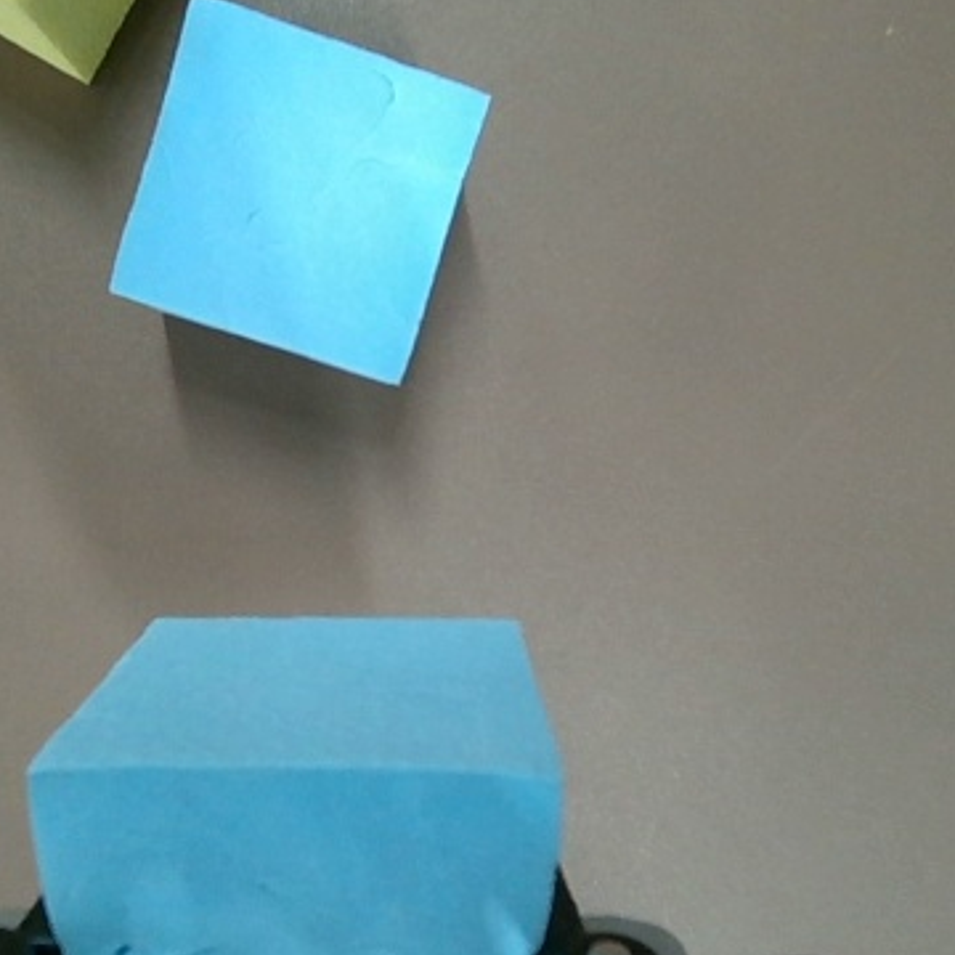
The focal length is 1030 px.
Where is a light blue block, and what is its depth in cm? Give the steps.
Location: (298, 815)
Opposite edges: (43, 876), (550, 876)
Apparent size = 550 - 43 = 507 px
Physical size: about 5.8 cm
Distance = focal length * physical size / apparent size = 1030 * 5.8 / 507 = 11.8 cm
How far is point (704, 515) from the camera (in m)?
0.27
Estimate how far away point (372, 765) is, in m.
0.11
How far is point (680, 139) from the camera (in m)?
0.26
